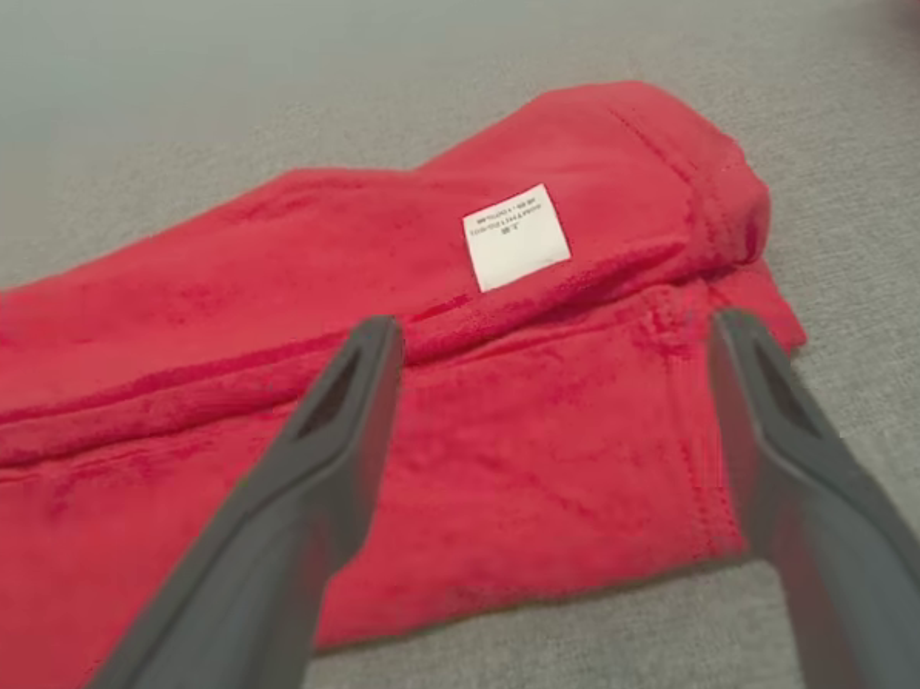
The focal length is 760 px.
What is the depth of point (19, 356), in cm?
22.8
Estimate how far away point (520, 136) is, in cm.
25.2
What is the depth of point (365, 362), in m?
0.10
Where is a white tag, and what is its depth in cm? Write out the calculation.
Location: (513, 231)
Edge pixels: (470, 256), (557, 220)
Size in the image = √((557 − 470)² + (256 − 220)²) = 94 px
True size ≈ 2.5 cm
Depth = focal length × true size ÷ size in the image = 760 × 2.5 ÷ 94 = 20.2 cm
